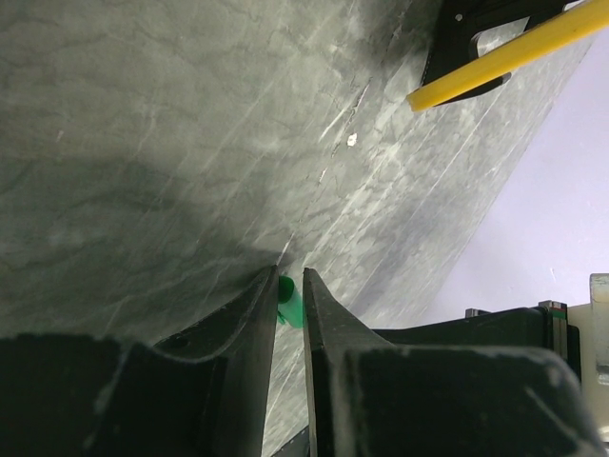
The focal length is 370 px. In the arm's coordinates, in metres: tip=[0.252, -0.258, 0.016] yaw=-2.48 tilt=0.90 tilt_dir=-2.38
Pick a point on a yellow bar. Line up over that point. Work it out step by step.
Yellow bar: at (586, 18)
Going straight down, the gripper lands at: (276, 266)
Offset right in the picture ≈ 0.030 m
Offset up in the picture ≈ 0.097 m
Picture right, in the arm's axes = (cos(yaw), sin(yaw)) = (cos(-2.48), sin(-2.48)) = (-0.789, -0.614)
Picture up, in the arm's axes = (-sin(yaw), cos(yaw)) = (0.614, -0.789)
Move = offset right × picture right + offset up × picture up = 0.030 × (-0.789, -0.614) + 0.097 × (0.614, -0.789) = (0.036, -0.095) m
Target = tip + move = (0.252, -0.258) + (0.036, -0.095) = (0.288, -0.353) m
Distance to move = √(0.036² + (-0.095)²) = 0.102 m
Already lined up (within 0.02 m)? 0.102 ≥ 0.02, so no
